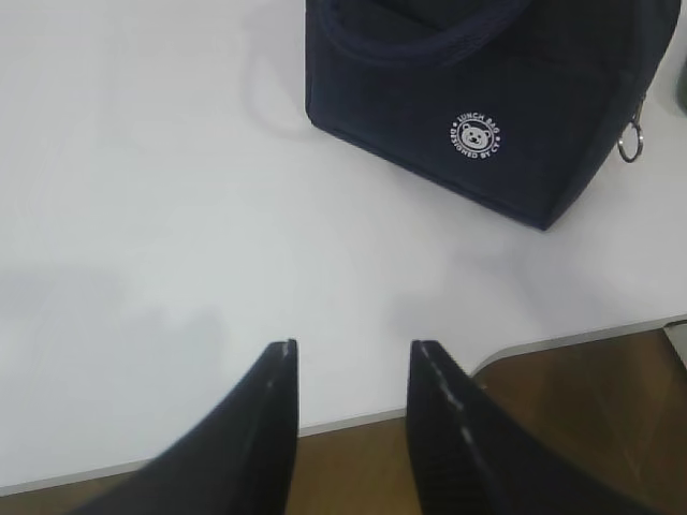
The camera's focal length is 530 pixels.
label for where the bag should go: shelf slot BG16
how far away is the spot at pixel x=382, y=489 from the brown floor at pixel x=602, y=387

Around 13.5 centimetres, point to point.

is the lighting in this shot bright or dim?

fairly bright and even

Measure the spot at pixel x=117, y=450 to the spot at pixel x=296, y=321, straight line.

Roughly 11.2 centimetres in a straight line.

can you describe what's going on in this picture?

a dark navy lunch bag with a round white bear logo sits on a glossy white table, with a metal ring hanging off its side. two black gripper fingers poke in from the bottom, and a brown floor shows past the table's edge. a bit of something green is just visible at the right edge.

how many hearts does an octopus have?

three

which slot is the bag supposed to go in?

it should go in slot BG16.

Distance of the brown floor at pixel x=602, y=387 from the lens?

29.5 centimetres or so.

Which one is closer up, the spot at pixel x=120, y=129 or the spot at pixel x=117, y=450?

Looks like the spot at pixel x=117, y=450.

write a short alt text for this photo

a navy lunch bag on a white table, seen from above with two black gripper fingers in front.

